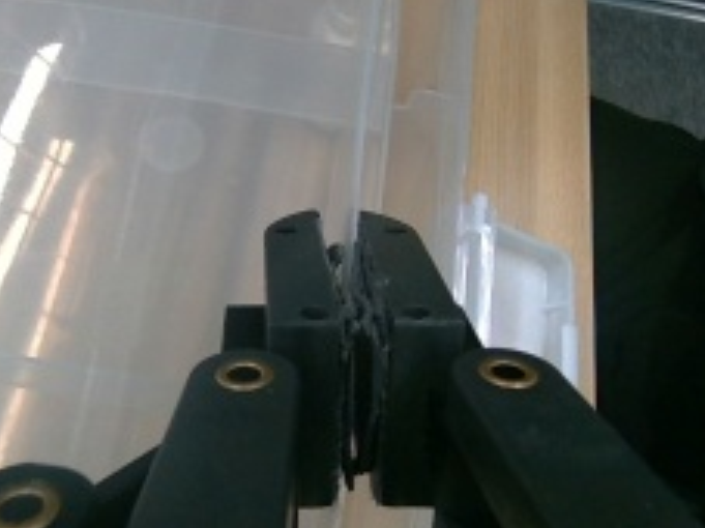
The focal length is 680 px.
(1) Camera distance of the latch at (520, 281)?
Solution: around 209 millimeters
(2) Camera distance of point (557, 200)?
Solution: around 307 millimeters
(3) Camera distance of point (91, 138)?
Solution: around 234 millimeters
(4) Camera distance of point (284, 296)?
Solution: around 90 millimeters
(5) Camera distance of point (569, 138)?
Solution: around 321 millimeters
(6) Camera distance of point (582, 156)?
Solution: around 318 millimeters
